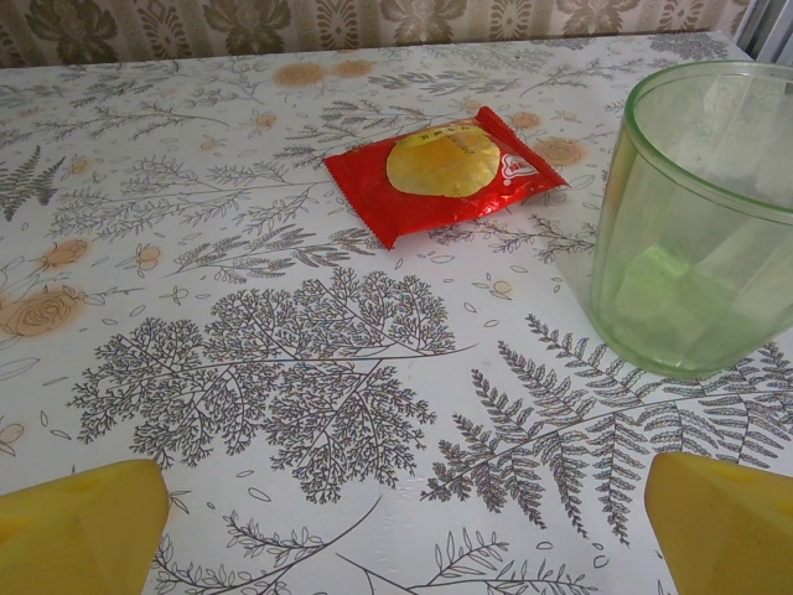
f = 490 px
Suppose the red packet seen at <446, 175> gets towed away from the green cup. Which side of the red packet seen at <446, 175> is at the back, right or left? -> Right
If the gripper always grabs whichever remaining object is closest to the camera, would it grab the red packet seen at <446, 175> earlier than the green cup? -> No
Which vertical edge of the picture, left or right, is nearest to the green cup? -> Right
If the camera may only move in a straight line, which of the red packet seen at <446, 175> or the green cup is the longer trip to bump? -> The red packet
